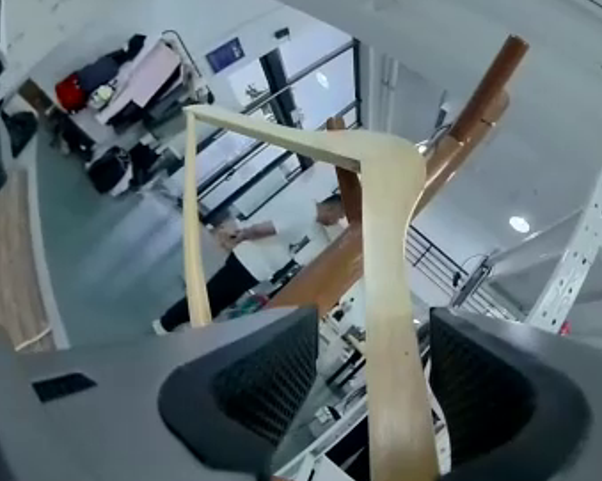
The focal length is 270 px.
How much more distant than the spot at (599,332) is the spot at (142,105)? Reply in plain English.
Roughly 160.0cm farther from the camera.

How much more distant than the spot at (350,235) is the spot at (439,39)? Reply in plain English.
Roughly 94.2cm farther from the camera.

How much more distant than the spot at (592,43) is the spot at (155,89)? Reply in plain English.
Roughly 157.7cm farther from the camera.

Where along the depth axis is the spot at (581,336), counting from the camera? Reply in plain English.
Estimated at 56.6cm.

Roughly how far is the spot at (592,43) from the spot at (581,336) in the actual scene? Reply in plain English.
Roughly 120.6cm.

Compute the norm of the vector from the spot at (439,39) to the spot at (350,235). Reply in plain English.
The distance is about 166.3cm.

